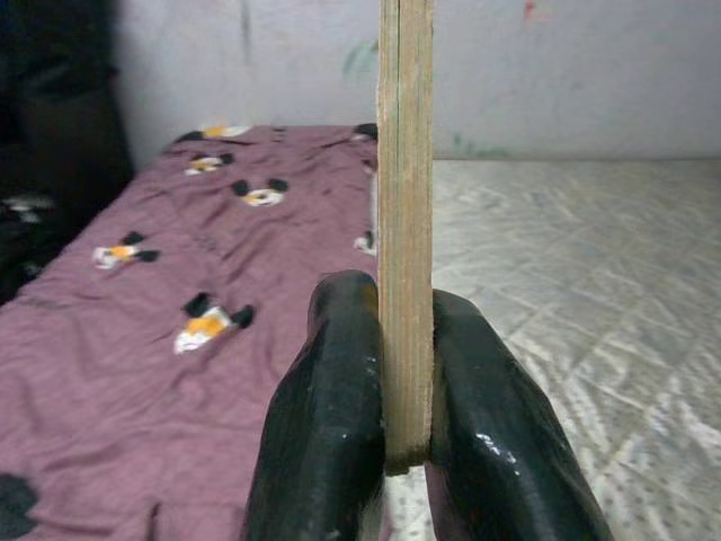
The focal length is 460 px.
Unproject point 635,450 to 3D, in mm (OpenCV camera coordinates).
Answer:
(302, 203, 507)

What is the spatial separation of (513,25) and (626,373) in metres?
0.928

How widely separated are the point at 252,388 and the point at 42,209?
2.765 feet

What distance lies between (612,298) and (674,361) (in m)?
0.148

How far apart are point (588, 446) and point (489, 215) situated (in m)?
0.581

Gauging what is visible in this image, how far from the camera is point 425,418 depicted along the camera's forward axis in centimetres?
7.0

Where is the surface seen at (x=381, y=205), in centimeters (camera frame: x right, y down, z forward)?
(0.3, -1.0, 7.5)

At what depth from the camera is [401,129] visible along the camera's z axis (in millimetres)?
75

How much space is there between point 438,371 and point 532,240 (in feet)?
2.972

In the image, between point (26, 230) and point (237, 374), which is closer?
point (237, 374)

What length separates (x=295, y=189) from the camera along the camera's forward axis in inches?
41.60

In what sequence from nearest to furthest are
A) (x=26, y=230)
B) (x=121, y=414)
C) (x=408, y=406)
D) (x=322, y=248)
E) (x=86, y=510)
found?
(x=408, y=406), (x=86, y=510), (x=121, y=414), (x=322, y=248), (x=26, y=230)

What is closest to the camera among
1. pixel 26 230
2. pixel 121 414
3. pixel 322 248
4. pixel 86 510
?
pixel 86 510

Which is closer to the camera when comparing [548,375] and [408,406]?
[408,406]

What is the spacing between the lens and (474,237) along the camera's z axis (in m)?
0.922

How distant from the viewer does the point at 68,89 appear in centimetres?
97.5

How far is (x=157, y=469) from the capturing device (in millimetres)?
471

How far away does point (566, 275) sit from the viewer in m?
0.805

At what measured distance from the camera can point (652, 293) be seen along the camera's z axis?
75.9 centimetres

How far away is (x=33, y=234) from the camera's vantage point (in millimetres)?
1049

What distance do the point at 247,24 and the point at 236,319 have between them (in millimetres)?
855

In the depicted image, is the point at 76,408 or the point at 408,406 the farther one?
the point at 76,408

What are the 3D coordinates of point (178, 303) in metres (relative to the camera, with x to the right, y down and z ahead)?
(-0.288, 0.058, 0.723)
